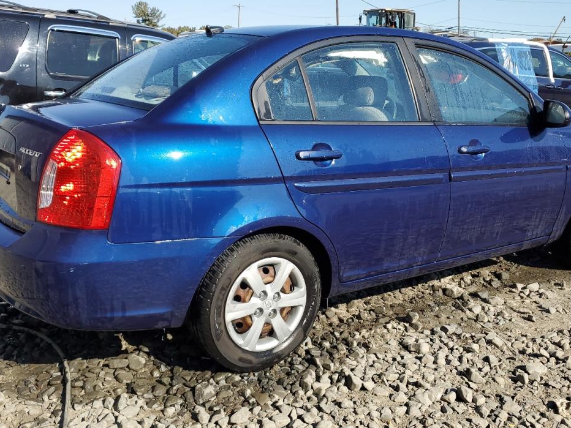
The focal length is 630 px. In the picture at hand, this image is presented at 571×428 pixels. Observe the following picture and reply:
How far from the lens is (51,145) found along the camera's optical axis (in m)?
2.76

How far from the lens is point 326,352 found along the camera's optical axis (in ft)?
11.4

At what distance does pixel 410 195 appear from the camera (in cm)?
352

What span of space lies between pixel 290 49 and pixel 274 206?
2.78 ft

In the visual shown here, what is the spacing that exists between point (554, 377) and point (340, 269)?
1.22m

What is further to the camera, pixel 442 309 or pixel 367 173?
pixel 442 309

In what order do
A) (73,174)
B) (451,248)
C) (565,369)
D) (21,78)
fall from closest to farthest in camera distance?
1. (73,174)
2. (565,369)
3. (451,248)
4. (21,78)

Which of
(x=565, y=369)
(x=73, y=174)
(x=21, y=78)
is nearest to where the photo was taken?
(x=73, y=174)

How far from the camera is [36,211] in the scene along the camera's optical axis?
2.80m

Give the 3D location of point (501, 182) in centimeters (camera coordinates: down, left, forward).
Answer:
(-20, -136, 396)

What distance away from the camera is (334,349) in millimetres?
3494

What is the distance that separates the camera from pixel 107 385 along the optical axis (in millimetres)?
3118

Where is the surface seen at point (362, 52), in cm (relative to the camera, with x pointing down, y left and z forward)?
(-91, -44, 358)

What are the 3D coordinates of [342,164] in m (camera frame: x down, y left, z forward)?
(-0.25, -0.29, 3.22)

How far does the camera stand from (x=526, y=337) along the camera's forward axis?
12.0ft

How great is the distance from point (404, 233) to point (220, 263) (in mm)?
1173

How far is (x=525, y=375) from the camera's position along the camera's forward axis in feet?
10.5

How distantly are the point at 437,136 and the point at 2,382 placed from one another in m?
2.64

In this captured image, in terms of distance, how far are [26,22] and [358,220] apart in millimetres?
5248

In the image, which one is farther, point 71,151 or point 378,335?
point 378,335

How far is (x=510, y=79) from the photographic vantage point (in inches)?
166

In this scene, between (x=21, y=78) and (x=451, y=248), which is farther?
(x=21, y=78)

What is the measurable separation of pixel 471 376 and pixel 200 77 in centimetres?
200
